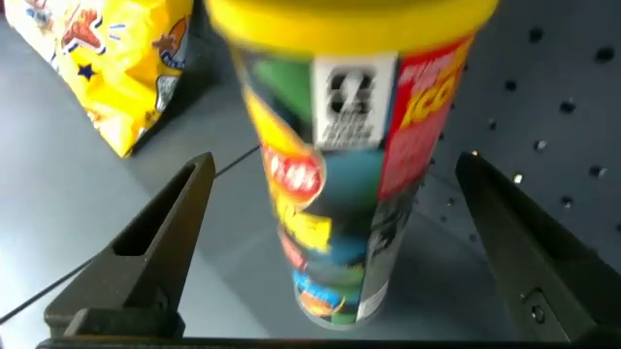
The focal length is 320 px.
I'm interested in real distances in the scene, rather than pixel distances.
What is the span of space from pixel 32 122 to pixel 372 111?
1.538 ft

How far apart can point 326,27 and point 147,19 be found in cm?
30.4

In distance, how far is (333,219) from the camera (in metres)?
0.112

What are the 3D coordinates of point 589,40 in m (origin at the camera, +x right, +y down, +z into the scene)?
(0.114, -0.055, 0.132)

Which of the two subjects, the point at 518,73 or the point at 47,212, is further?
the point at 47,212

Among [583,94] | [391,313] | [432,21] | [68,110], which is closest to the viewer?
[432,21]

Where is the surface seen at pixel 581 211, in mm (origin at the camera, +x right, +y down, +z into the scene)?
(146, 20, 172)

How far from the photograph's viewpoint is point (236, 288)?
0.778 feet

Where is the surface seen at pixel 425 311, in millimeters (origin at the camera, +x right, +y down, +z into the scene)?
(79, 96, 221)

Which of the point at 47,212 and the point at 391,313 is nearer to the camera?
the point at 391,313

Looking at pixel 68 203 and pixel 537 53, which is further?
pixel 68 203

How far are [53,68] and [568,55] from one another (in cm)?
60.3

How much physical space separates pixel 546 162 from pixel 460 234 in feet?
0.310

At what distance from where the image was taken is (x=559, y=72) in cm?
14.5

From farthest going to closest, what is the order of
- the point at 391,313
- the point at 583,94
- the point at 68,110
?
1. the point at 68,110
2. the point at 391,313
3. the point at 583,94

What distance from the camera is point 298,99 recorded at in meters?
0.075

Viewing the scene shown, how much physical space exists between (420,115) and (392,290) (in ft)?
0.595

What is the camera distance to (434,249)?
25.0cm

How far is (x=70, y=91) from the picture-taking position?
0.426m

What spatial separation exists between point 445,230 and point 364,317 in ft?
0.345

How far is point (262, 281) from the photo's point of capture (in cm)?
24.0

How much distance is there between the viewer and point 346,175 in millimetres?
93

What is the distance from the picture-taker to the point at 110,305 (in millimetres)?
64
